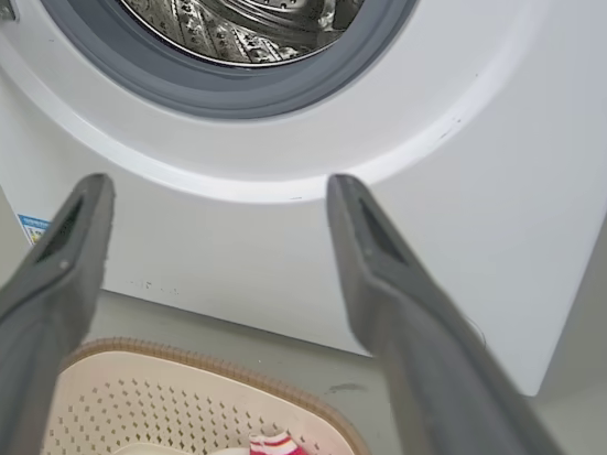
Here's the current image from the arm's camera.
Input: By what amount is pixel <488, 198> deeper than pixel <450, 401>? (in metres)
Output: about 0.373 m
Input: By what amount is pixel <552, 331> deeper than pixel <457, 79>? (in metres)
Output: about 0.130 m
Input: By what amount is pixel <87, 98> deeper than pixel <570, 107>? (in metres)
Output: about 0.124 m
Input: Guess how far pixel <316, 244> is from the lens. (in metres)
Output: about 0.531 m
